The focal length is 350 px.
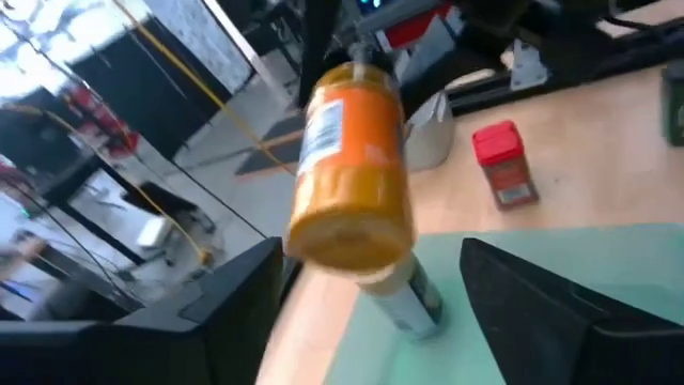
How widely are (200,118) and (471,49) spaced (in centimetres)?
541.3

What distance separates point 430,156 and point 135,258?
2876 mm

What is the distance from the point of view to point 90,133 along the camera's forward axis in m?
2.48

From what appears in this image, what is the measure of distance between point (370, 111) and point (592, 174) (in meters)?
0.35

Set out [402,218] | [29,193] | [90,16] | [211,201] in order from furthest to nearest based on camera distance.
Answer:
[90,16], [211,201], [29,193], [402,218]

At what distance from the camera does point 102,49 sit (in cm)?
406.1

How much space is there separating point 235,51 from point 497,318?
562.8 centimetres

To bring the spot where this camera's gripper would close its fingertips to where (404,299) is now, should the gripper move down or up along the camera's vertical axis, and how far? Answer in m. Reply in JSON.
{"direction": "down", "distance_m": 0.072}

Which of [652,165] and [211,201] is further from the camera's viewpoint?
[211,201]

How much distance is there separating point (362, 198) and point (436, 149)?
42.3 centimetres

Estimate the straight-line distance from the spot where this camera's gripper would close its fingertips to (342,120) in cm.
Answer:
6.4

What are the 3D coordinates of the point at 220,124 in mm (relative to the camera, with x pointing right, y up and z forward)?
(-1838, 1054, 5120)

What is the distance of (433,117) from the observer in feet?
1.64

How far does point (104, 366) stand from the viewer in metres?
0.04

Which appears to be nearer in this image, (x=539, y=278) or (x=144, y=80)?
(x=539, y=278)

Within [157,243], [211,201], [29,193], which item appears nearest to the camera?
[29,193]

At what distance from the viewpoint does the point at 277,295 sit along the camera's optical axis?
8.8cm

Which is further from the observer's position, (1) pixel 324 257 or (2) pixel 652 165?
(2) pixel 652 165

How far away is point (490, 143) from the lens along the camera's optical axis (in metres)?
0.38

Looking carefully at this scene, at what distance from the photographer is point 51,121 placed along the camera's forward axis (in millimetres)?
2181

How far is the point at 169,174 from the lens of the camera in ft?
13.96

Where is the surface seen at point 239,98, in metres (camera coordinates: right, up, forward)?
(-1.611, 1.487, 5.309)

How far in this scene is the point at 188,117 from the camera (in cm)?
486.6

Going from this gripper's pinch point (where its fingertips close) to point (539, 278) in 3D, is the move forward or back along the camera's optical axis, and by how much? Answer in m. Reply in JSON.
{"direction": "back", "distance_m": 0.035}

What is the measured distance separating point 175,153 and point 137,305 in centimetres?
291.6

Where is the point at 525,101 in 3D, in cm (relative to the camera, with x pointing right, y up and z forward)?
(27.9, 14.6, 53.1)

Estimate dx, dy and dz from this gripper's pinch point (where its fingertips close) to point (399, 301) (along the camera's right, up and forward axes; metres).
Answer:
(0.037, -0.072, 0.191)
